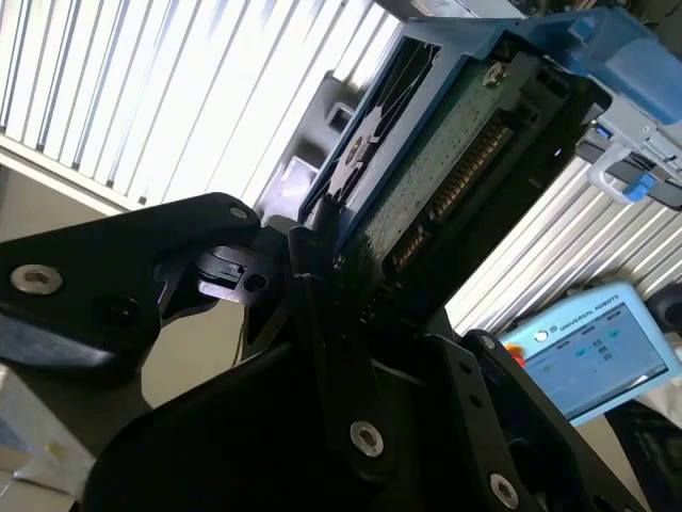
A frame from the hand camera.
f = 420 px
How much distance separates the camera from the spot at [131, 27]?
416 millimetres
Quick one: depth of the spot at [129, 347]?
67 millimetres
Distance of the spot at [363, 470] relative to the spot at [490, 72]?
92 millimetres
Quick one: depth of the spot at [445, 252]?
103 millimetres
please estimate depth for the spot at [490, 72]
101 millimetres
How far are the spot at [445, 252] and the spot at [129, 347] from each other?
71 millimetres
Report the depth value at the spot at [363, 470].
63 millimetres
